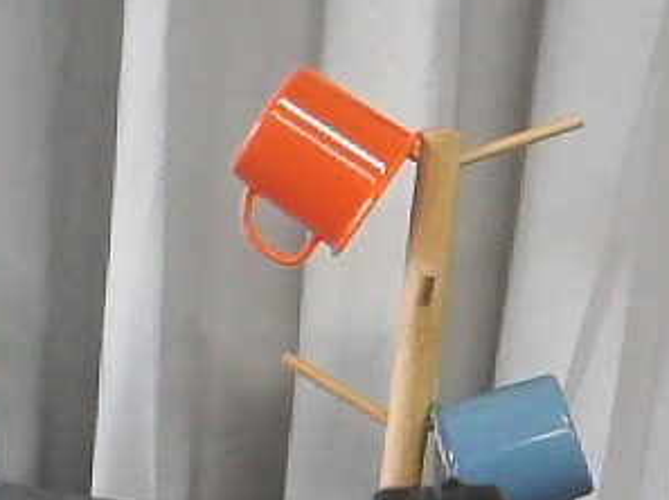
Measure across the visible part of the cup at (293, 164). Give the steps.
Actual span ≈ 6.7 cm
Edge pixels: (249, 137), (367, 211)
Apparent span = √((367 - 249)² + (211 - 137)²) = 139 px
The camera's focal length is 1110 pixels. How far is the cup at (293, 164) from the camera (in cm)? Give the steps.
Depth = focal length × actual span / apparent span = 1110 × 6.7 / 139 = 53.5 cm
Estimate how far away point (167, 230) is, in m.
0.717
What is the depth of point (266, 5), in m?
0.709
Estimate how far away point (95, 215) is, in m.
0.764
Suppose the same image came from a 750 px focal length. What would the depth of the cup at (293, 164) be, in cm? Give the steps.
Depth = focal length × actual span / apparent span = 750 × 6.7 / 139 = 36.2 cm
